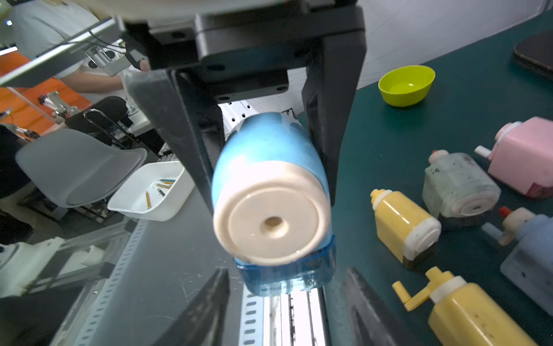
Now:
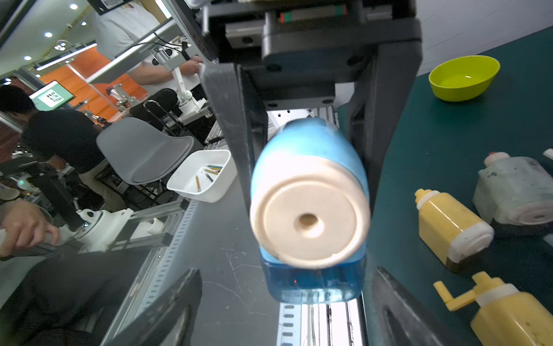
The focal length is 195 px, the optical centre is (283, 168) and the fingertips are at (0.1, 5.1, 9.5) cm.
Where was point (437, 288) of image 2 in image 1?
[396, 289]
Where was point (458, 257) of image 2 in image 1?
[412, 255]
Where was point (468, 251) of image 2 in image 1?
[420, 247]
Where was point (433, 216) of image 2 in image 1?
[388, 216]
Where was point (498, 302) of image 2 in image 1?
[449, 296]
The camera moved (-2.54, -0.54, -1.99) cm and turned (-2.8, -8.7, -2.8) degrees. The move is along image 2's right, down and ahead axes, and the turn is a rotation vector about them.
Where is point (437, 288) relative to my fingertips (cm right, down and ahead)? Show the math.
In image 1: (396, 289)
Lens distortion: small
With the camera's turn undone = (396, 289) rotated by (2.8, 8.7, 2.8) degrees = (429, 294)
Shift in x = 429 - 437 = -8 px, too small to triangulate
Depth by eye: about 24.5 cm
Right of the camera: about 19.4 cm
Down from the camera: about 14.2 cm
Offset = (right, down, depth) - fingertips = (19.4, 14.2, 24.5) - (0.1, 5.1, 9.5) = (19.3, 9.1, 15.0) cm
Is that point where the fingertips would close? no
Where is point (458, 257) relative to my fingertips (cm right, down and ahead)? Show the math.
In image 1: (412, 255)
Lens distortion: small
With the camera's turn undone = (412, 255) rotated by (2.8, 8.7, 2.8) degrees = (451, 261)
Shift in x = 451 - 458 = -7 px, too small to triangulate
Depth by eye: about 23.6 cm
Right of the camera: about 21.3 cm
Down from the camera: about 10.1 cm
Offset = (right, down, depth) - fingertips = (21.3, 10.1, 23.6) - (0.1, 5.1, 9.5) = (21.2, 5.0, 14.1) cm
Is that point where the fingertips would close? no
